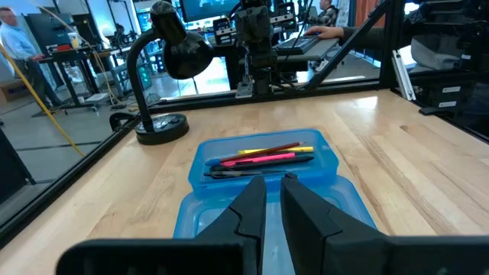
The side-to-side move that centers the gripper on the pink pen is 6.2 centimetres to the right.
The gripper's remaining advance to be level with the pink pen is 29.2 centimetres.
